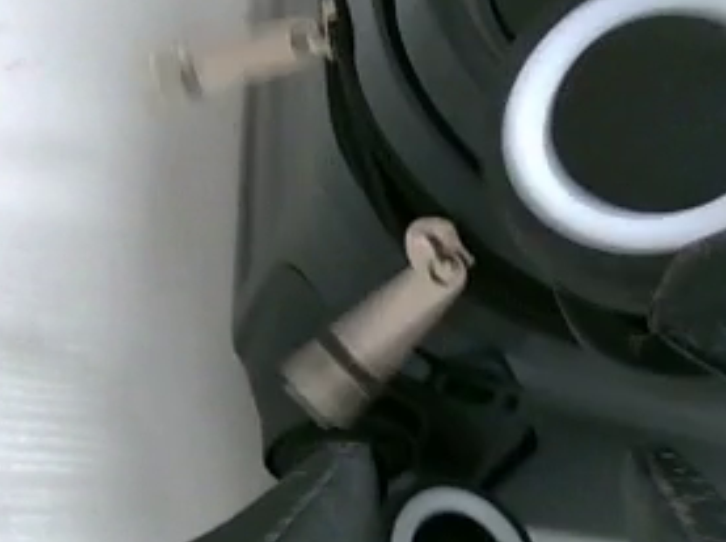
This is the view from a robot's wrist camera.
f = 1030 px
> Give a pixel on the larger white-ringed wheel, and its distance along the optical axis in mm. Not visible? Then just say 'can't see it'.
(x=672, y=98), 152 mm
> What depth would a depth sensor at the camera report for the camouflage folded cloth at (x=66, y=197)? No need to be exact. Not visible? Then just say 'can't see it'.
can't see it
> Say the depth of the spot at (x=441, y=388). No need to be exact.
263 mm
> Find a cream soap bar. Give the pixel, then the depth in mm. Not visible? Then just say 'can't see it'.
can't see it
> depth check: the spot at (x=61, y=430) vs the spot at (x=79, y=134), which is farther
the spot at (x=79, y=134)
